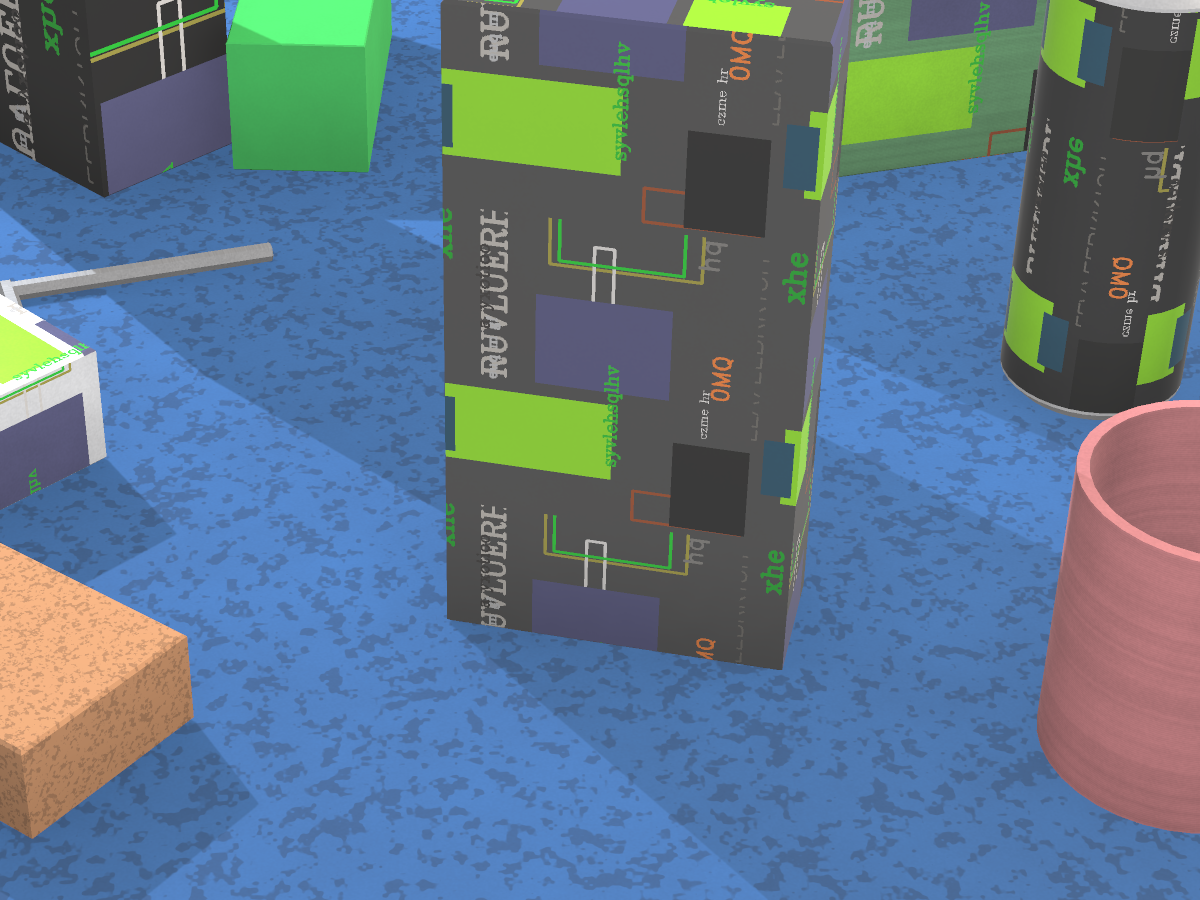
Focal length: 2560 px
**what is distance of the block @ (306, 83) to the camera
(Unit: m) Format: JSON**
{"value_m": 0.838}

**Which is at a greater distance from the camera, the spot at pixel (705, 336) or the hex key @ (135, 272)? Format: JSON**
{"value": "hex key @ (135, 272)"}

**How far is the box @ (637, 313) from me, looking through this camera? (Unit: m) Format: JSON**
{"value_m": 0.592}

**I'd like the distance from the camera to the spot at pixel (1017, 175). (Unit: m) Format: JSON**
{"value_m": 0.866}

**The hex key @ (135, 272) to the box @ (637, 313), how far? (Unit: m) Format: JSON**
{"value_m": 0.250}

